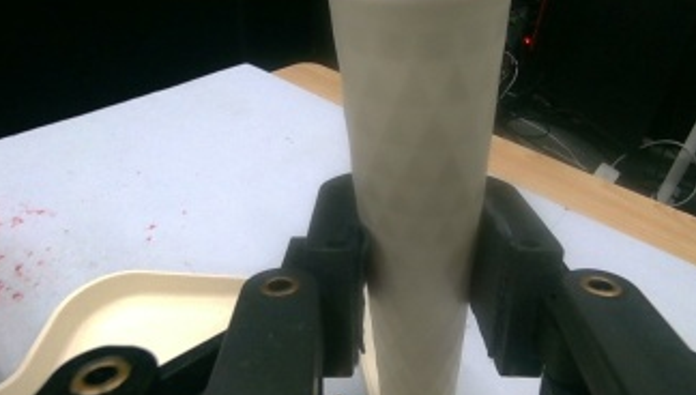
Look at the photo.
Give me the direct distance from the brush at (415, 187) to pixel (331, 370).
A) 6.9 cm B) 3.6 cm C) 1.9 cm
B
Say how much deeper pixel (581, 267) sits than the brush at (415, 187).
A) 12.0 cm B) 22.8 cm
B
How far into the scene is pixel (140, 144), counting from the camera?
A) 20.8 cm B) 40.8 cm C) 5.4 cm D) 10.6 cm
B
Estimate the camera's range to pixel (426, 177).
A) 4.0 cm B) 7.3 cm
B
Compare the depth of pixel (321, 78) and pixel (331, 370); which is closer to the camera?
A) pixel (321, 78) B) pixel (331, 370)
B
